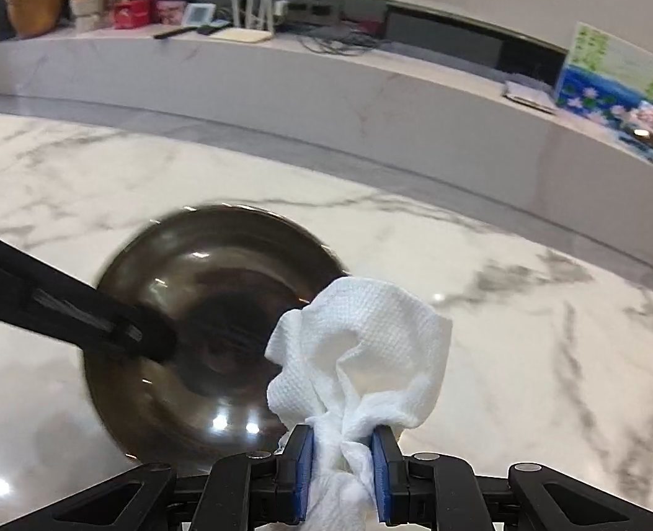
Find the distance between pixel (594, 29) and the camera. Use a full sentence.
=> In this image, the depth of pixel (594, 29) is roughly 109.9 cm.
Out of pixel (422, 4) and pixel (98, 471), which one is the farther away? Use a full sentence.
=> Measured from the camera, the farther of pixel (422, 4) and pixel (98, 471) is pixel (422, 4).
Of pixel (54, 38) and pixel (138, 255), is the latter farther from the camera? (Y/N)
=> N
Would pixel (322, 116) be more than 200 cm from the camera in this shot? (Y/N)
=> N
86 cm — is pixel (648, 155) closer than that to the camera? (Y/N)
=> N
